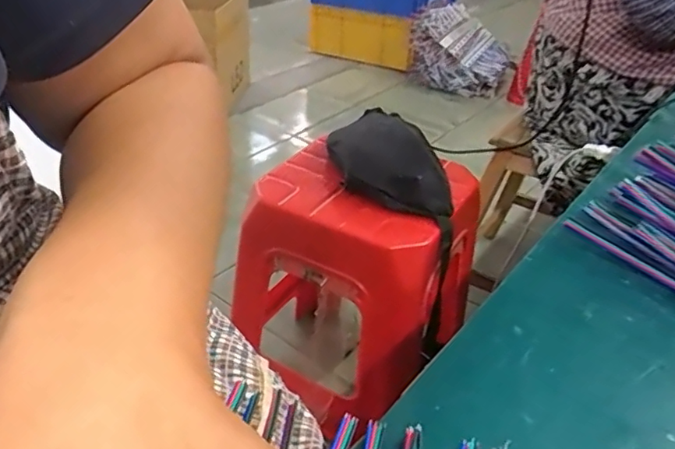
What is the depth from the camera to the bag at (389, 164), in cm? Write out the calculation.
Edge pixels: (367, 109), (436, 219)
Actual span across the line of sight ≈ 19.3 cm
Apparent span = √((436 - 367)² + (219 - 109)²) = 130 px
Focal length ≈ 560 px
Distance = focal length · actual span / apparent span = 560 · 19.3 / 130 = 83.1 cm
